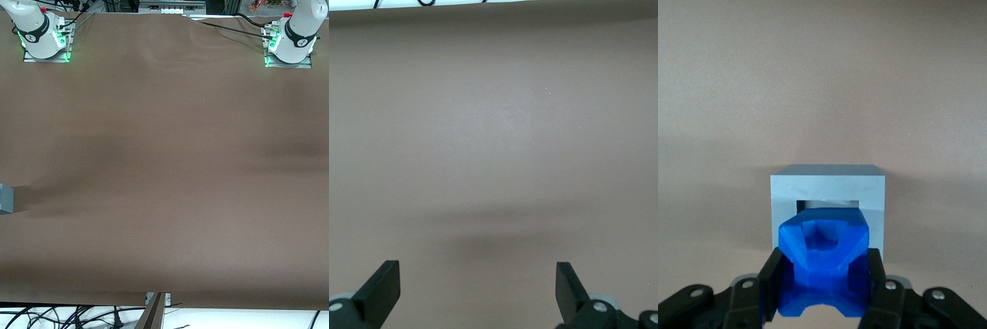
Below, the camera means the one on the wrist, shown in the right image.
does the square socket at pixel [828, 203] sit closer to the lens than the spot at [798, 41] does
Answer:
Yes
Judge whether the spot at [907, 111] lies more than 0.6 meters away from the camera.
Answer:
No
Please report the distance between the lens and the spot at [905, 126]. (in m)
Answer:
0.273 meters
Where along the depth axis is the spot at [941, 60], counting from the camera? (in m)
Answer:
0.263 meters
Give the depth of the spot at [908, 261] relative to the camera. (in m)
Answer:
0.289 meters
